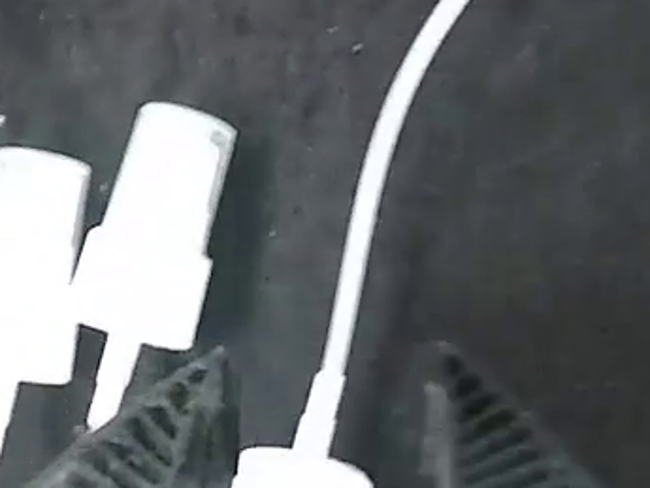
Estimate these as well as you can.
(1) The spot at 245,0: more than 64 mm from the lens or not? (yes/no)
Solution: Yes.
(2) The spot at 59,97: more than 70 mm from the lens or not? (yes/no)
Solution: Yes.
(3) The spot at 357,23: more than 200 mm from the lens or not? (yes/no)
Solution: No.
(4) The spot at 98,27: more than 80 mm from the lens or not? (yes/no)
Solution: Yes.
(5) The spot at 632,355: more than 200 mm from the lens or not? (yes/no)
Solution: No.
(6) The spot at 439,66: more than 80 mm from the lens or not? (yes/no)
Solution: Yes.
